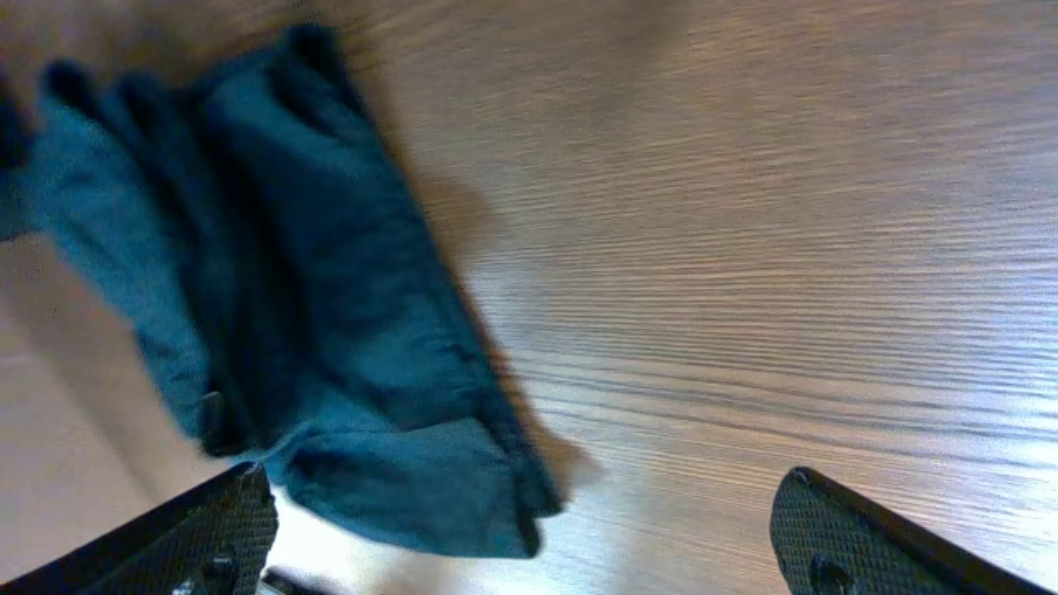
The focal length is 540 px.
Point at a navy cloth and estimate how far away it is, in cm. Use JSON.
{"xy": [222, 204], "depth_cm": 26.7}
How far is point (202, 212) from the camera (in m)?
0.263
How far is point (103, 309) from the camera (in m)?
0.541
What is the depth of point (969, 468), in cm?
17.1
